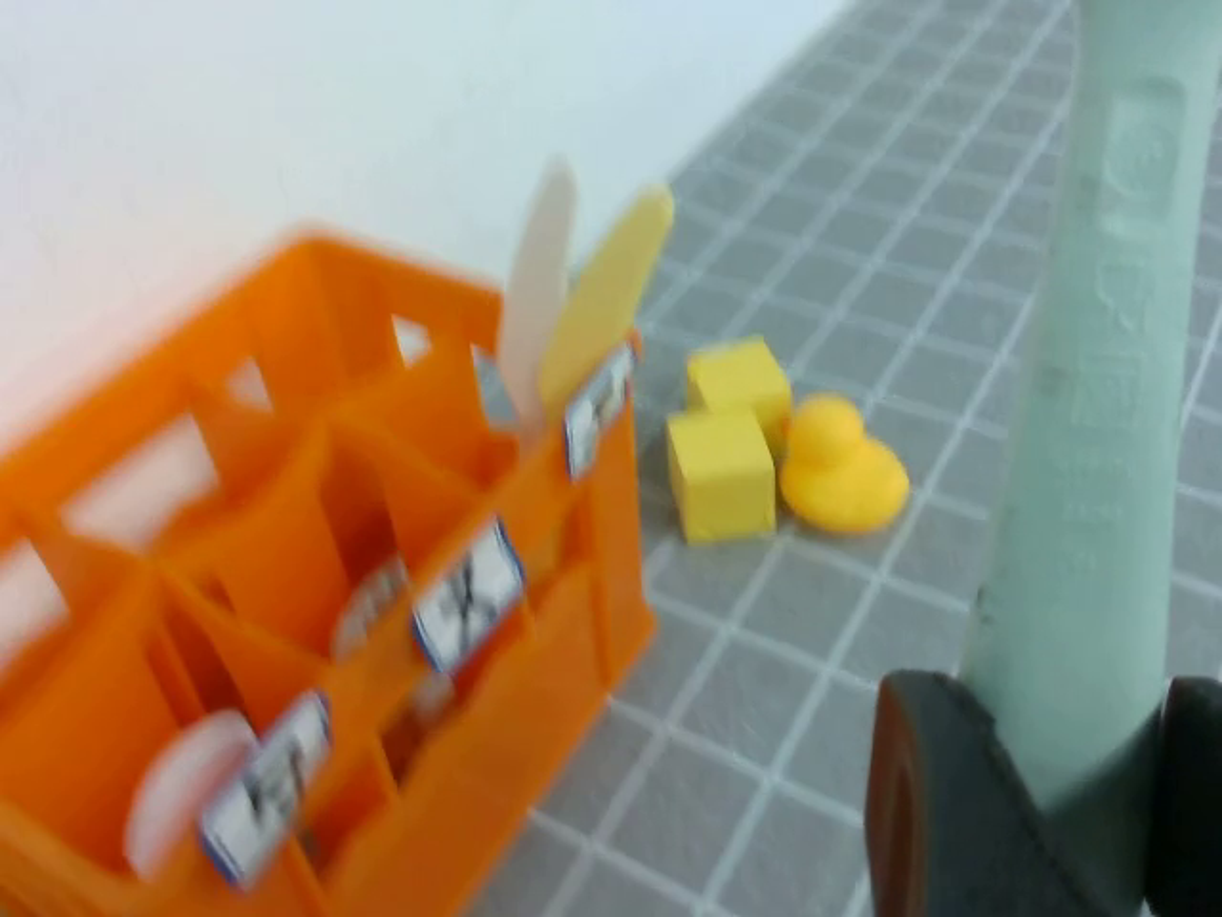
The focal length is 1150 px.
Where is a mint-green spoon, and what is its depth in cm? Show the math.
Location: (1066, 644)
Edges: (1010, 438), (1177, 455)
Size in pixels = √((1177 - 1010)² + (455 - 438)²) = 168 px
Real size ≈ 1.5 cm
Distance from the camera = focal length · real size / size in pixels = 1150 · 1.5 / 168 = 10.3 cm
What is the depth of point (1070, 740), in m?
0.104
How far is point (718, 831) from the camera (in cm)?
37.6
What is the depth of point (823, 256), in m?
0.635
